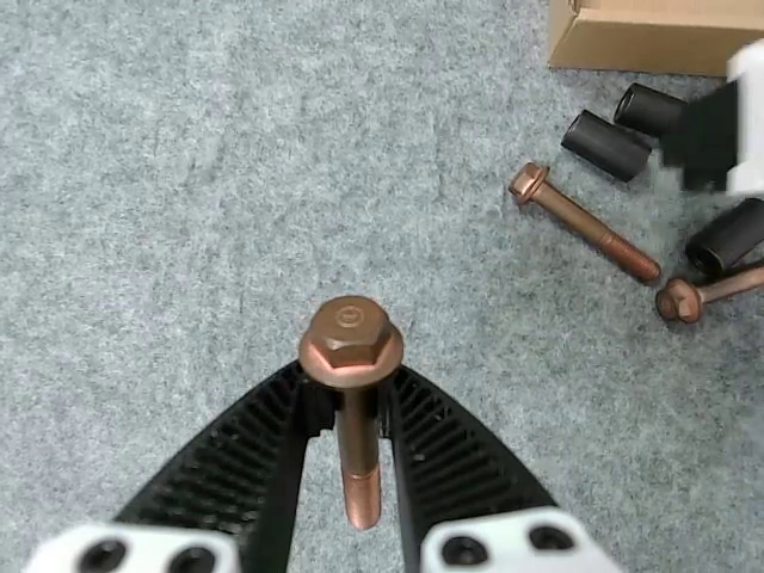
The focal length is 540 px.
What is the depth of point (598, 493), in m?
0.229
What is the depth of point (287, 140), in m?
0.256
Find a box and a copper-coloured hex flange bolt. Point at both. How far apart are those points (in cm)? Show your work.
Box: at (659, 36), depth ≈ 22.1 cm
Copper-coloured hex flange bolt: at (529, 185), depth ≈ 23.1 cm
Offset across the image ≈ 7.7 cm
Depth offset = 23.1 - 22.1 = 1.0 cm
Straight-line distance = √(offset across the image² + depth offset²) = √(7.7² + 1.0²) = 7.8 cm
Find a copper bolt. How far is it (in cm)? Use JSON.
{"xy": [681, 301], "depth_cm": 22.1}
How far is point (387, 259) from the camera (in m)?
0.246
